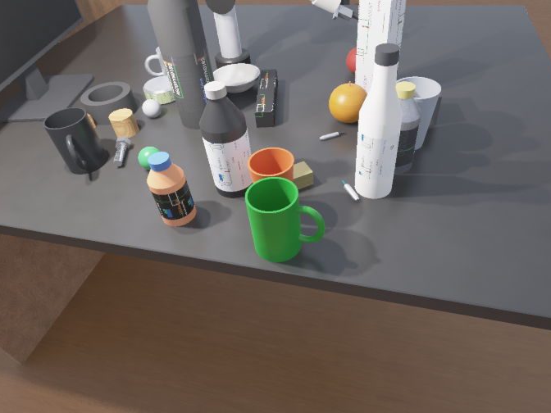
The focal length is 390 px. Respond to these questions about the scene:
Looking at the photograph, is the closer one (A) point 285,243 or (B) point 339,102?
(A) point 285,243

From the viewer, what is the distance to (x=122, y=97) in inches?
33.60

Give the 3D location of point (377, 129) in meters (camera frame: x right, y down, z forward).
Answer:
(0.141, -0.106, 0.533)

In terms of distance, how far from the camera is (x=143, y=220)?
2.087ft

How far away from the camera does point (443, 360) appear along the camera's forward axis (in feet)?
3.82

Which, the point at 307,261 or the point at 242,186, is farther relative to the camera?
the point at 242,186

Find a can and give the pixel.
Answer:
(159, 90)

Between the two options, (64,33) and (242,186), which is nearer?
(242,186)

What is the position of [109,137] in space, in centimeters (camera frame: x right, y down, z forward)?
(-35.1, -14.7, 83.1)

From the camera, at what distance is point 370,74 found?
799mm

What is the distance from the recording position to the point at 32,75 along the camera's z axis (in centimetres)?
94.7

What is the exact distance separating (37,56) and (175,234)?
26.62 inches

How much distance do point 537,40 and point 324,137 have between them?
68.9cm

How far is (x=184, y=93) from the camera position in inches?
30.16

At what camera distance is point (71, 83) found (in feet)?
3.33

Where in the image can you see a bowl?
(237, 77)

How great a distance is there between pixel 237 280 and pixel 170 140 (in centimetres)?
77.4

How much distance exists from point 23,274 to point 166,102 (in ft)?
2.61

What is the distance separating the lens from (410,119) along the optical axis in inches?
23.19
